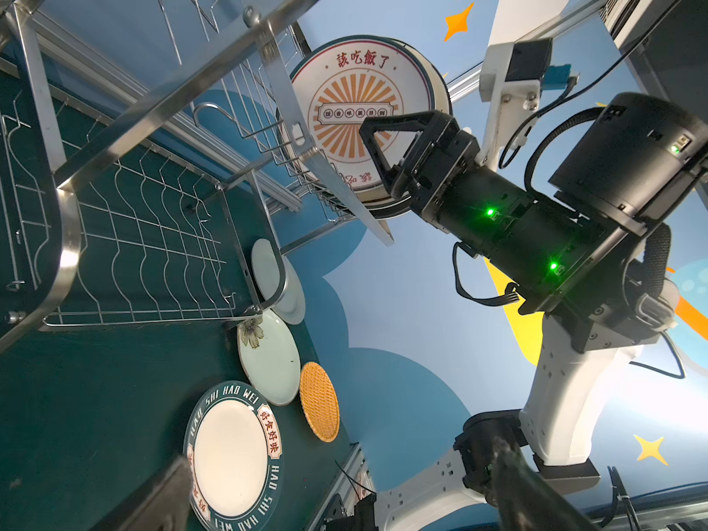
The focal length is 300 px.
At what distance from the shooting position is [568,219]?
22.4 centimetres

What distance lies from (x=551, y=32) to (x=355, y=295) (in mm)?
733

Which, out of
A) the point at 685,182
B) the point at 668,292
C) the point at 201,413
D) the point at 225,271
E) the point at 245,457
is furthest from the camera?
the point at 225,271

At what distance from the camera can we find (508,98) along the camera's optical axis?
0.257 meters

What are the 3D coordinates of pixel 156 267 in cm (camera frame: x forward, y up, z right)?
(42.5, -0.5, -29.0)

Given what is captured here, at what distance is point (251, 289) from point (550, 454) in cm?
47.3

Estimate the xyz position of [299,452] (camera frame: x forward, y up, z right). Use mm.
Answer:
(560, -347, -108)

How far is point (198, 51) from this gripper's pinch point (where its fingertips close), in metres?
0.200

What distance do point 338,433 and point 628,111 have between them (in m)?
0.754

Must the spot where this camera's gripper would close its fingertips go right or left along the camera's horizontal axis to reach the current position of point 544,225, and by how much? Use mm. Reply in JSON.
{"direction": "right", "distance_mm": 141}

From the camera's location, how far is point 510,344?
75.3 cm

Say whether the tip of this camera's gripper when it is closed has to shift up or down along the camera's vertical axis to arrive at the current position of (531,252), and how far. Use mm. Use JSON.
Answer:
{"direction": "up", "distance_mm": 66}

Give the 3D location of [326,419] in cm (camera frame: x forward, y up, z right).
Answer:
(68.6, -34.6, -6.6)

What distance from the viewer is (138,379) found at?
337 millimetres

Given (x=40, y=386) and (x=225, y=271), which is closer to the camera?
(x=40, y=386)

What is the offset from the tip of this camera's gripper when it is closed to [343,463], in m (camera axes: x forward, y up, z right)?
(0.608, -0.399, -0.023)

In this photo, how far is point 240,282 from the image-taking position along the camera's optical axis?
23.61 inches

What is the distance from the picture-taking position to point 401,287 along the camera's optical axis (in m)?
0.825

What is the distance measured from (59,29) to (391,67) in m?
0.384

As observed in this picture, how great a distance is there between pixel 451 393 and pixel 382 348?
8.26 inches

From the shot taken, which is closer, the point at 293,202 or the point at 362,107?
the point at 362,107

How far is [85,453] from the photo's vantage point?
0.262 metres

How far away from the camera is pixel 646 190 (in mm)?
193

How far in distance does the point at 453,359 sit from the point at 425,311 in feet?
0.448

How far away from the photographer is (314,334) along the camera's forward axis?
87.3 cm

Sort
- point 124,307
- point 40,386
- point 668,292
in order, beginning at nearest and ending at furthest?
1. point 668,292
2. point 40,386
3. point 124,307

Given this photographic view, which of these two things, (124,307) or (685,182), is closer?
(685,182)
